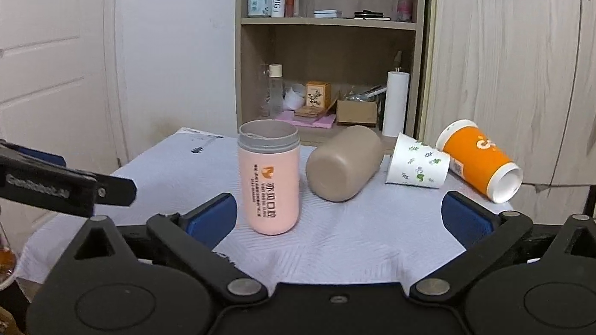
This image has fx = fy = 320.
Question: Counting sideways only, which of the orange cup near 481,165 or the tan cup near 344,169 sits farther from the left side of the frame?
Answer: the orange cup

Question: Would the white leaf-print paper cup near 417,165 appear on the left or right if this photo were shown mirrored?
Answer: left

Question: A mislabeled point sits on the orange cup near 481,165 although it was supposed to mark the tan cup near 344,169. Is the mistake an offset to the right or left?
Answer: right

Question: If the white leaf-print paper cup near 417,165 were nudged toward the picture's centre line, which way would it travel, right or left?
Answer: left

